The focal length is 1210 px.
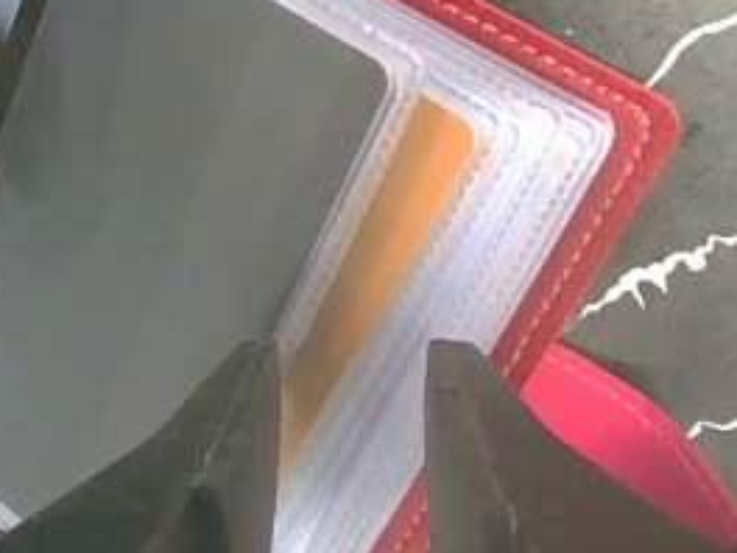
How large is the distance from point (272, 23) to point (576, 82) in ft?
0.148

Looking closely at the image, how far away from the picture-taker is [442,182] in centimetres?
14.8

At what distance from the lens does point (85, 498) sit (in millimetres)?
94

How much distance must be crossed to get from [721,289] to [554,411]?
0.102 feet

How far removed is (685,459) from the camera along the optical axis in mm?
186

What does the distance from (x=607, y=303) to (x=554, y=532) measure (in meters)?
0.102

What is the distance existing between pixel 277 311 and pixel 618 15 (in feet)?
0.206

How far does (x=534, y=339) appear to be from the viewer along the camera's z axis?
173mm

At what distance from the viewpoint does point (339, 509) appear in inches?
6.81

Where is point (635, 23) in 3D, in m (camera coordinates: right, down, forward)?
(0.037, -0.035, 0.167)

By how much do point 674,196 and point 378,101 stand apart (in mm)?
55

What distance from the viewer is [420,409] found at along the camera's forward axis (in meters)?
0.166

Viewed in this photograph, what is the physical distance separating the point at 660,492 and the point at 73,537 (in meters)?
0.123

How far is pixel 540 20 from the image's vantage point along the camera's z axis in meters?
0.168

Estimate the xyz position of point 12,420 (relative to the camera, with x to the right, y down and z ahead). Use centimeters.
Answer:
(-5.1, 2.1, 17.5)

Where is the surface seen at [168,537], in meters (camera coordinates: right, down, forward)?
(-0.014, 0.018, 0.085)

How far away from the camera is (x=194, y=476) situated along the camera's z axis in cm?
9.8

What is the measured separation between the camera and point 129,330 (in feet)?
0.536
